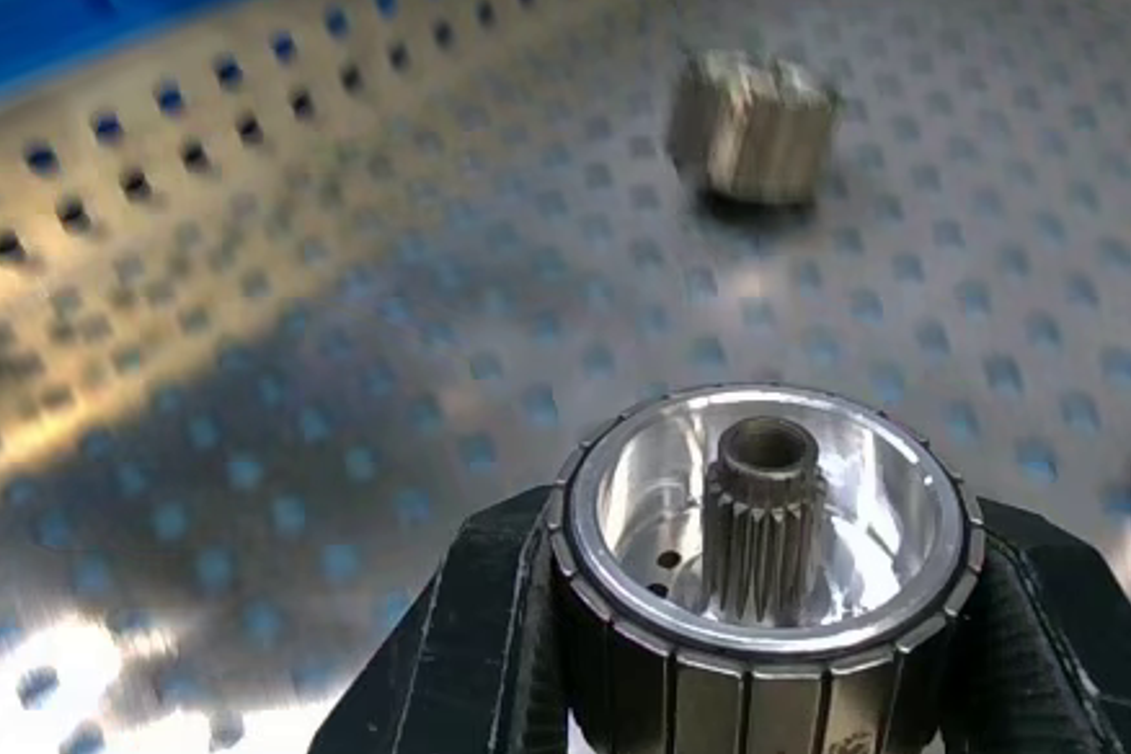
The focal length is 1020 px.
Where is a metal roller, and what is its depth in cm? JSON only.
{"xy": [770, 556], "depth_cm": 8.0}
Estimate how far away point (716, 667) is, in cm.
7.2
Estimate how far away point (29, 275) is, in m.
0.223
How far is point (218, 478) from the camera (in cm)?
18.8
